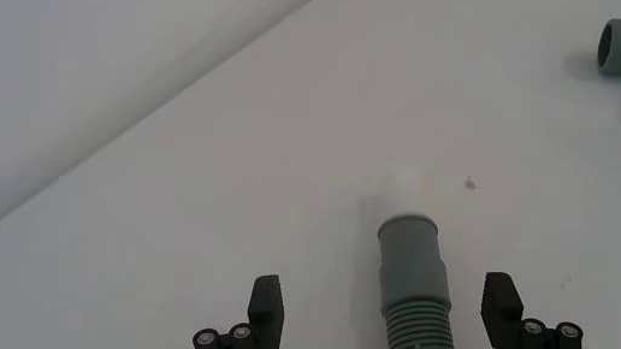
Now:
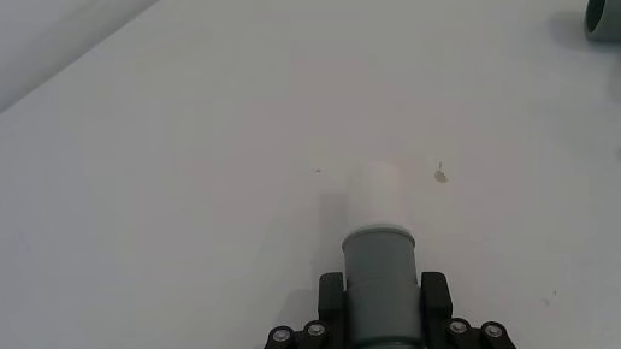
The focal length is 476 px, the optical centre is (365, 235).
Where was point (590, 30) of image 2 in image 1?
[601, 65]
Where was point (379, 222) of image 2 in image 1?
[416, 212]
